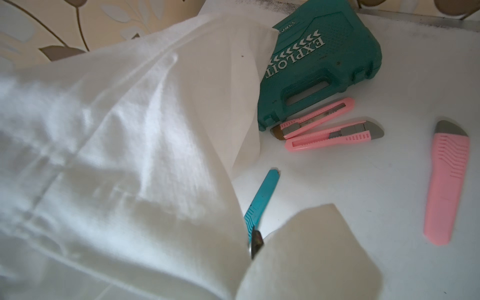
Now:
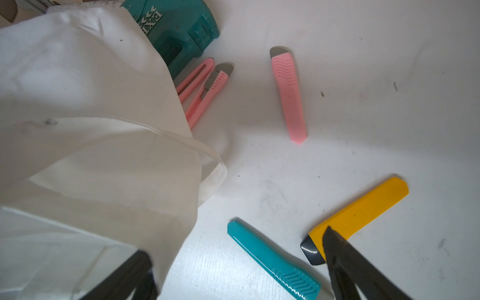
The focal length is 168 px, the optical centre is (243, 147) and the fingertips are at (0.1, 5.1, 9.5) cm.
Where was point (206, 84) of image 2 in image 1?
[343, 130]
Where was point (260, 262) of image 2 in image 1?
out of view
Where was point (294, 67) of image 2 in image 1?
[467, 157]
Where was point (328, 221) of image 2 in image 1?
out of view
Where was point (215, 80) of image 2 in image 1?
[354, 134]
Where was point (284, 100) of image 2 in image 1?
[436, 190]
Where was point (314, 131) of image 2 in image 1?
[460, 239]
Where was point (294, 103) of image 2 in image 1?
[450, 200]
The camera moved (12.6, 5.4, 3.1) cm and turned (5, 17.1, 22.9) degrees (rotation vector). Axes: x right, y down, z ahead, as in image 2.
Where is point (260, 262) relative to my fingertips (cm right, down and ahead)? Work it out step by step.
In image 1: out of view, so can't triangulate
Estimated depth ≈ 23.6 cm
Right of the camera ≈ 2.4 cm
Down from the camera ≈ 15.1 cm
From the fingertips = (right, down, depth) − fingertips = (2.4, 15.1, 23.6) − (0.1, 5.1, 9.5) = (2.3, 10.0, 14.1) cm
Would the fingertips close on that exact spot? no
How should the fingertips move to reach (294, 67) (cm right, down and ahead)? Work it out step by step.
In image 1: (467, 157)
Lens distortion: small
Corrected for the turn = (467, 157) rotated by (-5, -17.1, -22.9) degrees = (358, 110)
Parallax in x = 358 − 294 = 64 px
Pixels from centre = 358 − 243 = 115 px
Depth = (focal length × move right − pixels from centre × move ahead) ÷ parallax = (168 × 12.6 − 115 × 3.1) ÷ 64 = (2116.8 − 356.5) ÷ 64 = 1760.3 ÷ 64 = 27.5 cm
Right of the camera ≈ 8.4 cm
Down from the camera ≈ -12.2 cm
From the fingertips = (right, down, depth) − fingertips = (8.4, -12.2, 27.5) − (0.1, 5.1, 9.5) = (8.3, -17.3, 18.0) cm
Would the fingertips close on that exact spot? no
